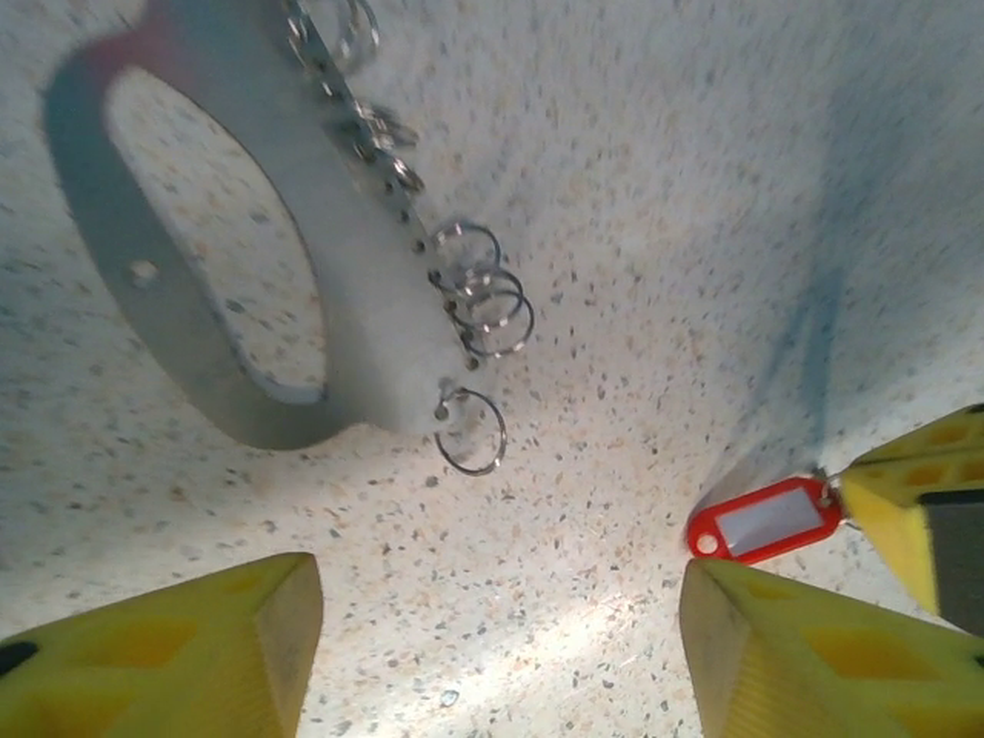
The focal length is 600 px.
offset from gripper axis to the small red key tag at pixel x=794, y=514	9.9 cm right and 6.3 cm down
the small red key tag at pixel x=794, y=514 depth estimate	20.1 cm
